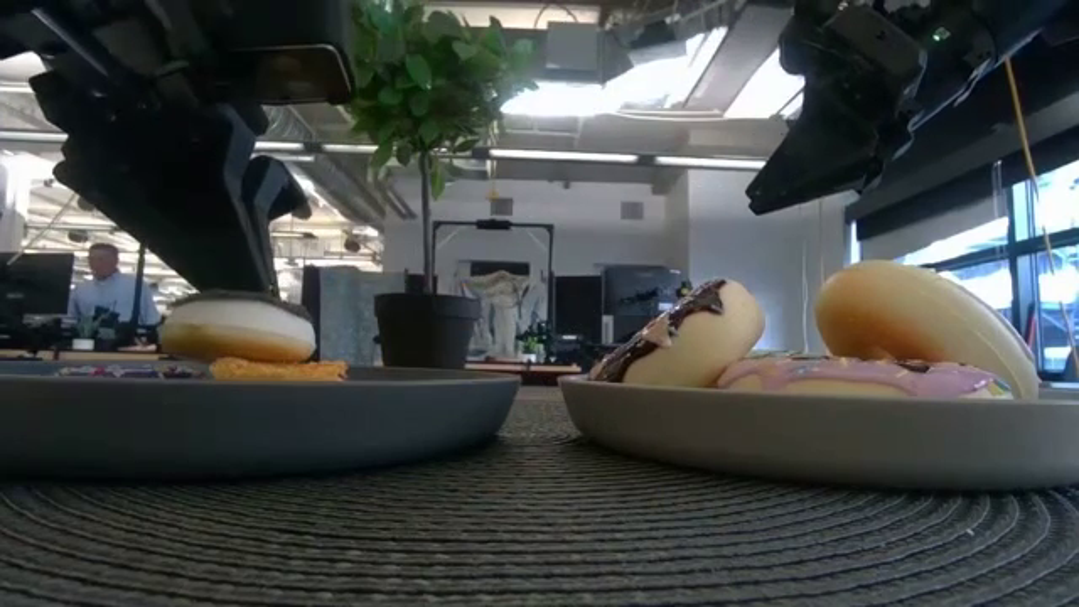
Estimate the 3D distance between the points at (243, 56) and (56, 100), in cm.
6.5
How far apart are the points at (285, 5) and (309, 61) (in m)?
0.022
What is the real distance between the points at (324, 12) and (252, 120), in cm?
6.7
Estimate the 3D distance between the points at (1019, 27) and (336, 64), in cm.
38.0
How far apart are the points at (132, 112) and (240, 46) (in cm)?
5.0
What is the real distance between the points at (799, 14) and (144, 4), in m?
0.371
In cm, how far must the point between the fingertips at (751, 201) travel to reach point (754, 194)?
1.8
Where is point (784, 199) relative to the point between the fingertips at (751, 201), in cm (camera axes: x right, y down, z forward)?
2.6, -0.2, 0.5
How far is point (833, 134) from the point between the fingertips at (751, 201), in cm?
6.5
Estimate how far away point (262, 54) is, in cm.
21.8
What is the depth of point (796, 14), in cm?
36.7
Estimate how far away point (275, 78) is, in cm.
23.5
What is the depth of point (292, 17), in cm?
21.1
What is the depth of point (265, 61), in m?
0.222
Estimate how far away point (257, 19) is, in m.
0.208
